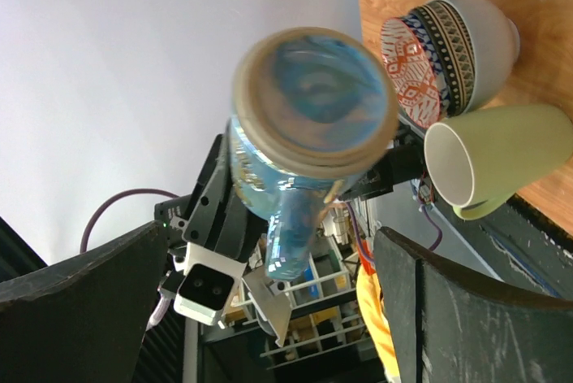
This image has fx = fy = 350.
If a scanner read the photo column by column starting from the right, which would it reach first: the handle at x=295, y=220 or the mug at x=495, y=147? the mug
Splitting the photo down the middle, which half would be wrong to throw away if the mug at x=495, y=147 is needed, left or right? right
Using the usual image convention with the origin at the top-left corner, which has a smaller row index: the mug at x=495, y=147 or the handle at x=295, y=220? the mug
